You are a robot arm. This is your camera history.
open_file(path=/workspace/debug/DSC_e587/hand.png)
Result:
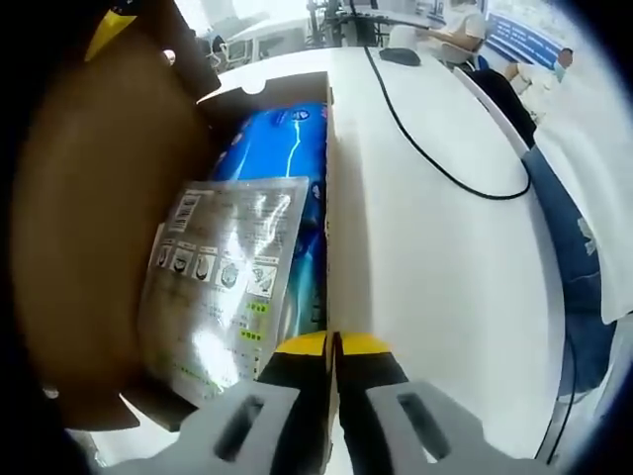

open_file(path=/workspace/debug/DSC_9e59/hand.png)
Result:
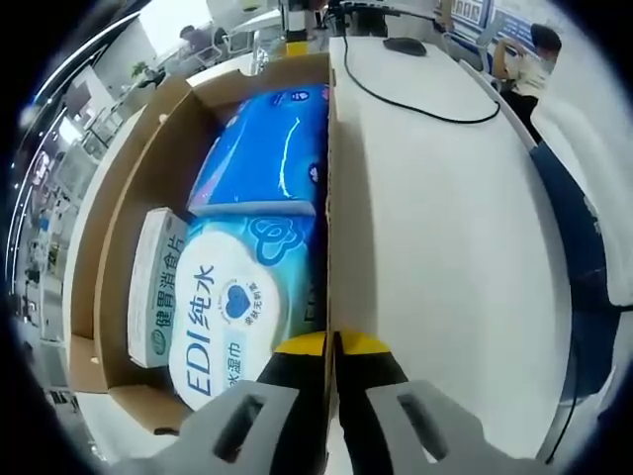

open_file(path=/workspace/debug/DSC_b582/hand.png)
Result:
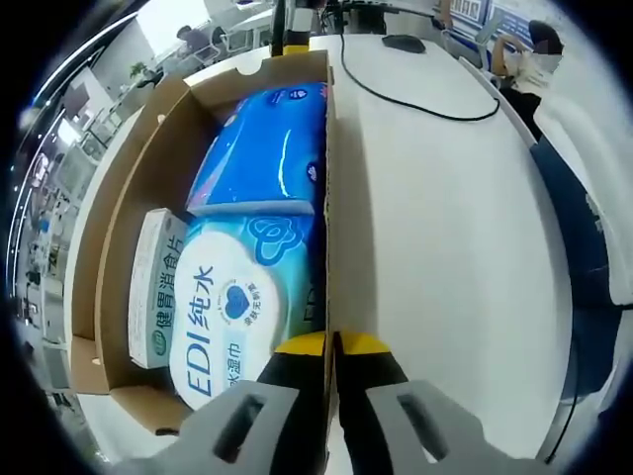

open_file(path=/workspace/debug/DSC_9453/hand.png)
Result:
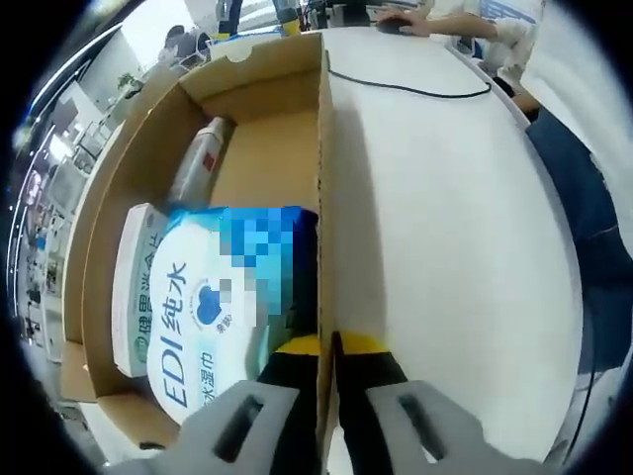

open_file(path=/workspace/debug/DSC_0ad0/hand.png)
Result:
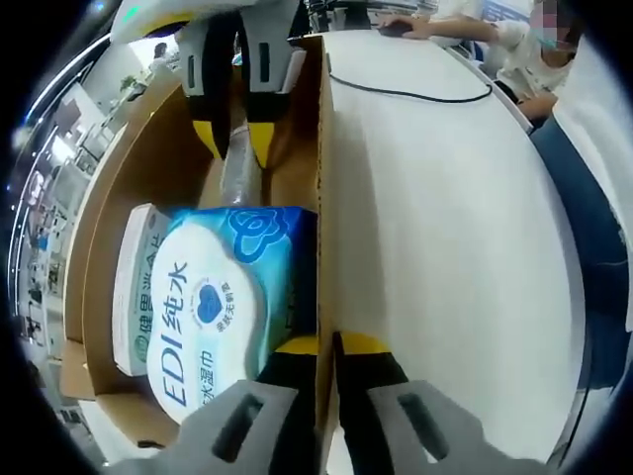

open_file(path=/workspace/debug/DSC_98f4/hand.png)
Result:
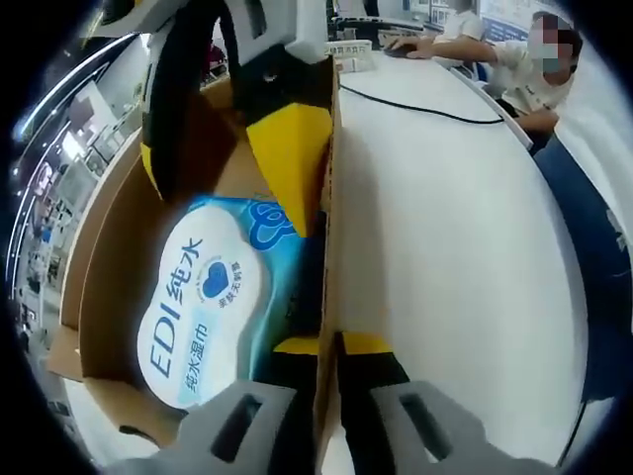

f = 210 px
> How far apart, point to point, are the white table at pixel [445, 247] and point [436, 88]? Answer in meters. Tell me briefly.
Around 0.32 meters, point to point.
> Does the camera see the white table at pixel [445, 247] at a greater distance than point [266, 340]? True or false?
True.
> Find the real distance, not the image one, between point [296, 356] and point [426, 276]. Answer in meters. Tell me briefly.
Somewhere around 0.10 meters.
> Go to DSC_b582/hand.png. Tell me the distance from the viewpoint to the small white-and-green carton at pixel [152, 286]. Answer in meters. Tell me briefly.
0.10 meters from the camera.
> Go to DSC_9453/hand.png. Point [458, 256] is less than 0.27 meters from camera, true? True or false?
True.
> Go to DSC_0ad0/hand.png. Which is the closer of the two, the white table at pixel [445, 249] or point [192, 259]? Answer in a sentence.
Point [192, 259] is nearer.
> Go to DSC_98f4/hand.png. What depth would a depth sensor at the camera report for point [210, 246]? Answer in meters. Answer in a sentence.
I'd estimate 0.09 meters.
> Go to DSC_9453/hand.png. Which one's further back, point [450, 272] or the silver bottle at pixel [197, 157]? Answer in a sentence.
The silver bottle at pixel [197, 157], it's more distant.
